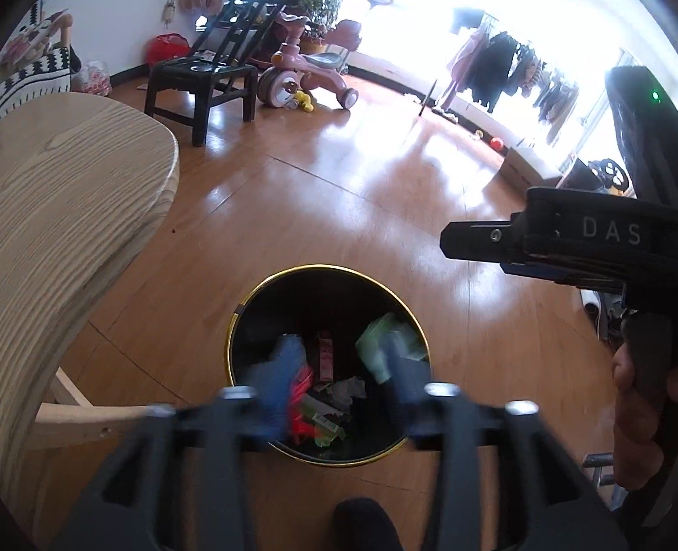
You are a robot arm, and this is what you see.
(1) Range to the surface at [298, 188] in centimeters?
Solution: 85.1
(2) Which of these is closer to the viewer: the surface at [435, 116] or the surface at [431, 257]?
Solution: surface at [431, 257]
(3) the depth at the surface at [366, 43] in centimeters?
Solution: 212.2
